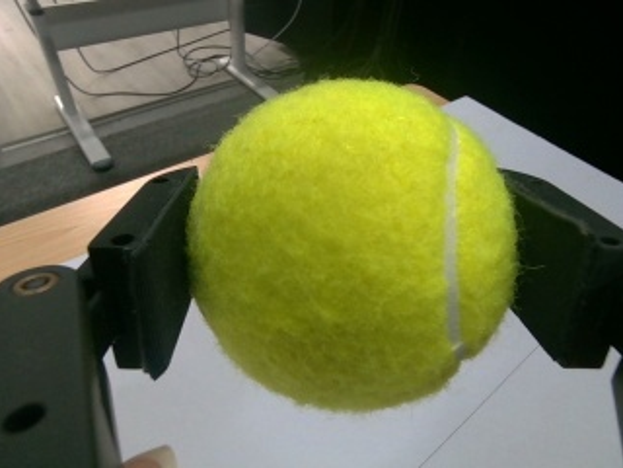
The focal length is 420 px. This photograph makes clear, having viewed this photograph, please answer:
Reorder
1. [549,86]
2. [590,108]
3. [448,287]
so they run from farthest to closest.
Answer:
[549,86], [590,108], [448,287]

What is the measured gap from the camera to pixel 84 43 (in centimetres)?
155.6

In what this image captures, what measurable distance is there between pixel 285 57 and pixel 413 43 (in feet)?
3.07

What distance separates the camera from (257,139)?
82 mm

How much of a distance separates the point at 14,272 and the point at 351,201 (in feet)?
1.36

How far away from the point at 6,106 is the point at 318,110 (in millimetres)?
2124

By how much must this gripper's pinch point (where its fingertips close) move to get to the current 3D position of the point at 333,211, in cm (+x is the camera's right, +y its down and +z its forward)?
(-0.2, 0.1, -3.5)

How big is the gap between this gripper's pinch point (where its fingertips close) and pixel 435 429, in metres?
0.24

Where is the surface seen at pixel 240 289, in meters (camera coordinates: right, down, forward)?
(-0.014, 0.011, 0.081)

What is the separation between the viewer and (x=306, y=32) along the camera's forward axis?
190.6 centimetres

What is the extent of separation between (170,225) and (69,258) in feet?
1.19

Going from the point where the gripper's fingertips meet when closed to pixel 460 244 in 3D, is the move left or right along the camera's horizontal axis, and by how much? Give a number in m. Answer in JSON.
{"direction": "right", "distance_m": 0.021}

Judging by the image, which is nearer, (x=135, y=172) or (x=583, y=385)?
(x=583, y=385)

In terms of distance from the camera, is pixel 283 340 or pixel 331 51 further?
pixel 331 51

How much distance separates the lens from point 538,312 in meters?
0.09

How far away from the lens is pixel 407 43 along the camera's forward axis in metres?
1.50

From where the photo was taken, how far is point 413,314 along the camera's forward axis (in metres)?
0.07

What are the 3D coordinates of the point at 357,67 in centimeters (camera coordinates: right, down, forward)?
(19.4, -70.7, 178.7)

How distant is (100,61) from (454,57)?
5.485 ft

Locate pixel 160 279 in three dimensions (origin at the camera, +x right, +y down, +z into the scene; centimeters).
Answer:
(-3.0, 0.9, 8.4)

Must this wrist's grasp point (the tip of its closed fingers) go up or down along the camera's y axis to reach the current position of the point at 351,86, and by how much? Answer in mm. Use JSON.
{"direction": "up", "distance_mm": 25}

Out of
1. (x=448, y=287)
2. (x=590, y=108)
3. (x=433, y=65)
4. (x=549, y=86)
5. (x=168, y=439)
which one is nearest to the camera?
(x=448, y=287)

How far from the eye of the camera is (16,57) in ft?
6.65

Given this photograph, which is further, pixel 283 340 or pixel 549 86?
pixel 549 86

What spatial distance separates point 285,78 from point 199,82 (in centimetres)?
41.1

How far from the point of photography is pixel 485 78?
131.3 cm

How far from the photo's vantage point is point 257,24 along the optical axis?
79.54 inches
